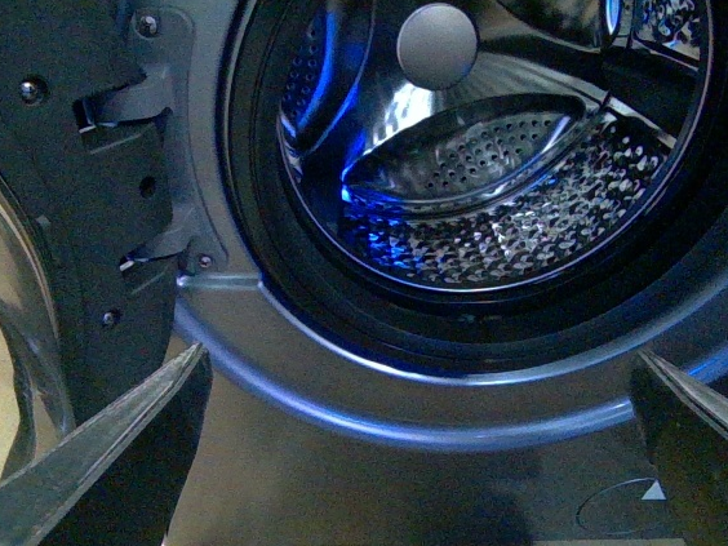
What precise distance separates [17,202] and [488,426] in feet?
1.336

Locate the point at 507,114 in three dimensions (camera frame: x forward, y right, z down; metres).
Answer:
(0.760, 0.214, -0.236)

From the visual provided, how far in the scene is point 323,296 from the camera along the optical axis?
1.293 feet

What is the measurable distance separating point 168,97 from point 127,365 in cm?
15.8

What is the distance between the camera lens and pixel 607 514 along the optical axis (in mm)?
558

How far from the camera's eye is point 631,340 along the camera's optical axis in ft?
1.397

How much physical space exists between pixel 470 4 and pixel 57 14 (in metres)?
0.621

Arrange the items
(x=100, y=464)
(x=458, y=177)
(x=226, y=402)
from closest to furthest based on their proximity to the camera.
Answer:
(x=100, y=464)
(x=226, y=402)
(x=458, y=177)

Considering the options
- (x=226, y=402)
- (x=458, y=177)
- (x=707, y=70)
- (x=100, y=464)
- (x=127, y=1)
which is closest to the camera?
(x=100, y=464)

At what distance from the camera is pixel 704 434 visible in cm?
7.8

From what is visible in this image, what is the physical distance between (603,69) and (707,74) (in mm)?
341

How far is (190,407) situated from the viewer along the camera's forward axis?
0.294ft

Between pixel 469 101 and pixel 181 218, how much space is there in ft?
1.853

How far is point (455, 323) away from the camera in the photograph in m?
0.464

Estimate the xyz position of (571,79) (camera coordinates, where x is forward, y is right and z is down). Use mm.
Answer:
(719, 292, -273)

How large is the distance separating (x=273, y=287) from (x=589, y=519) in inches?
17.67

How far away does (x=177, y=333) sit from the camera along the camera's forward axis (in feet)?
1.264

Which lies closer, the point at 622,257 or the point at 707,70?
the point at 707,70

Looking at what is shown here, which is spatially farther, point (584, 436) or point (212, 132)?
point (584, 436)

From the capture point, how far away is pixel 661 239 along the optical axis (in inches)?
16.46

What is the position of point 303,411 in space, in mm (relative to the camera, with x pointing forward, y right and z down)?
(444, -52, 119)

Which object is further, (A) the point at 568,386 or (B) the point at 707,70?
(A) the point at 568,386

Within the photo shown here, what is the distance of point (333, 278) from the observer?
0.405m
